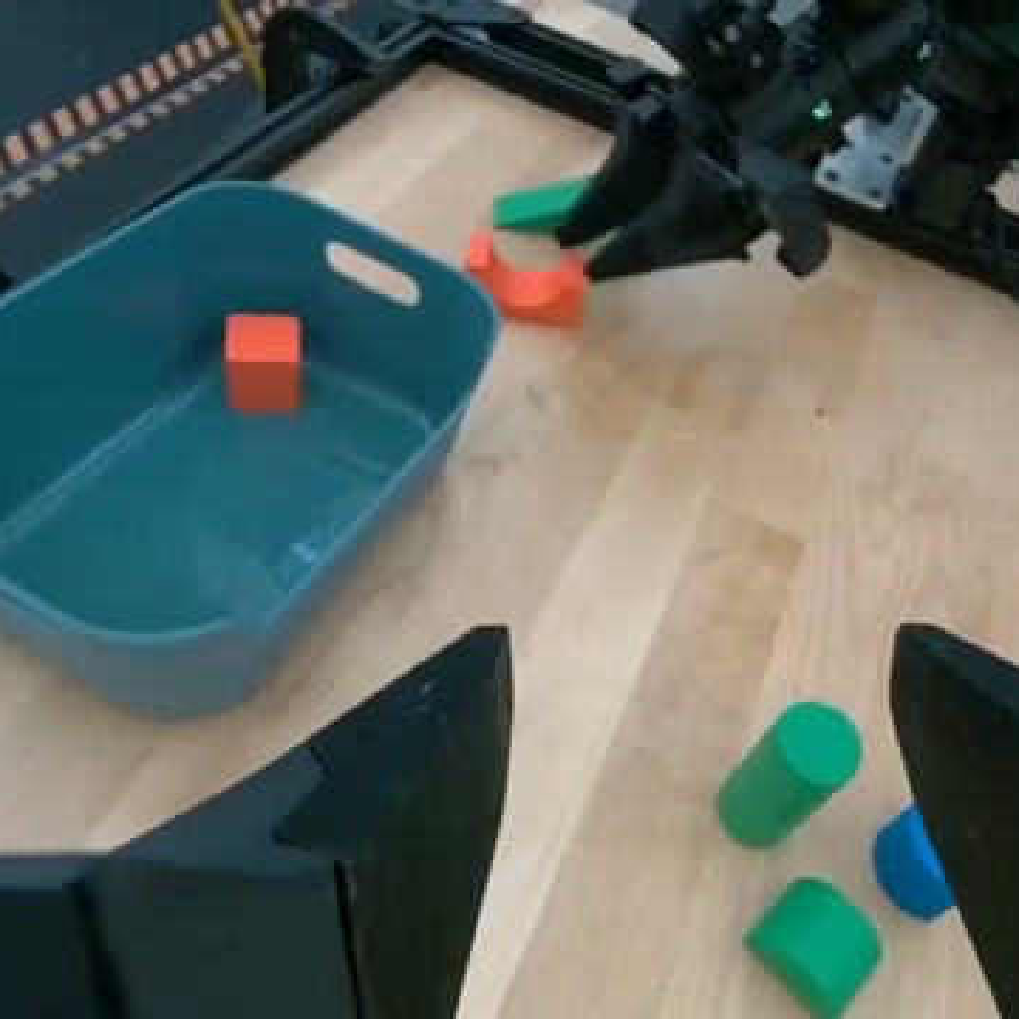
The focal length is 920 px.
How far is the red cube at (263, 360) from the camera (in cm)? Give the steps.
Physical size ~ 4.1 cm
Endpoints: (263, 315), (263, 411)
Apparent size = 411 - 315 = 96 px
Depth = focal length * physical size / apparent size = 920 * 4.1 / 96 = 39.3 cm
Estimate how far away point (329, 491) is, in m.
0.385
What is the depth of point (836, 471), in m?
0.462
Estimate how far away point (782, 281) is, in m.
0.556
